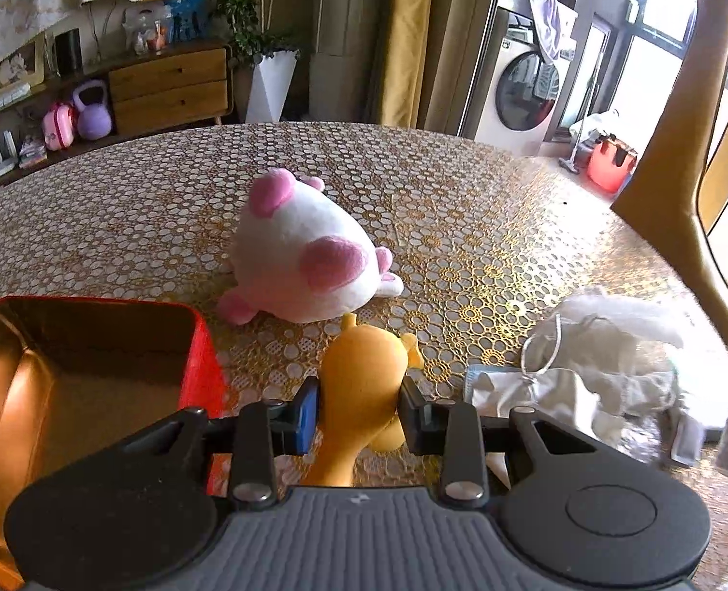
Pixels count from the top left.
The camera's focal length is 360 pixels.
Which has more distance from the camera: the point at [589, 326] or the orange toy near [362, 388]?
Answer:
The point at [589, 326], it's more distant.
How much distance separates the camera from the point at [118, 100] (mm)?
Answer:
About 1048 millimeters from the camera.
Which is farther away in this picture, the point at [534, 33] or the point at [125, 95]?
Answer:
The point at [534, 33] is farther.
